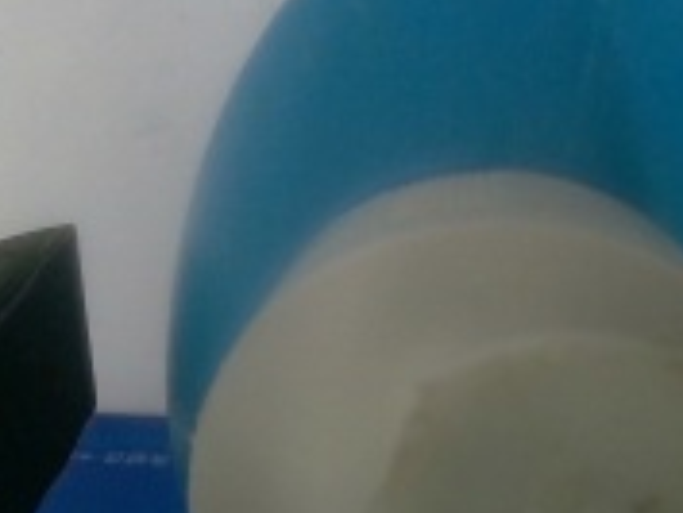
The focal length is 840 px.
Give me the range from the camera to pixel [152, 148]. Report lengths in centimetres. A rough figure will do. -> Roughly 24 centimetres from the viewpoint.
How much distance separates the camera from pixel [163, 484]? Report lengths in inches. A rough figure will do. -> Its depth is about 10 inches.
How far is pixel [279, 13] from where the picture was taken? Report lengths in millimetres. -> About 225 millimetres from the camera.
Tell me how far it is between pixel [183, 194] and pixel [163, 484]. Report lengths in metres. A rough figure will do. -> Estimated: 0.09 metres.
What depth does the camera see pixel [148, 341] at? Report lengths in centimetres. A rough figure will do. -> The depth is 26 centimetres.
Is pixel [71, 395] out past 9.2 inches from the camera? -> Nope
